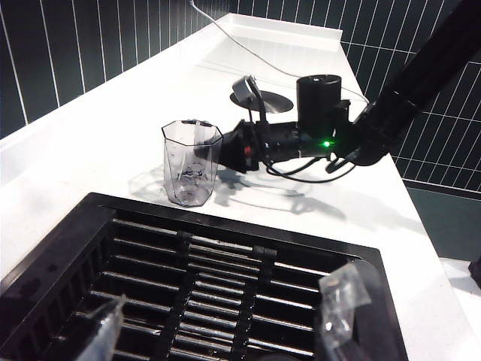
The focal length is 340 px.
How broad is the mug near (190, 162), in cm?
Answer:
About 7.0 cm
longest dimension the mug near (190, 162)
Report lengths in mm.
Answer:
About 121 mm
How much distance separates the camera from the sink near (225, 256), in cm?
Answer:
About 43.7 cm
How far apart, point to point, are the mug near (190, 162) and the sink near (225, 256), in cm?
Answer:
About 12.9 cm
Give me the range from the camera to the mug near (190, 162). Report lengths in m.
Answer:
About 0.438 m
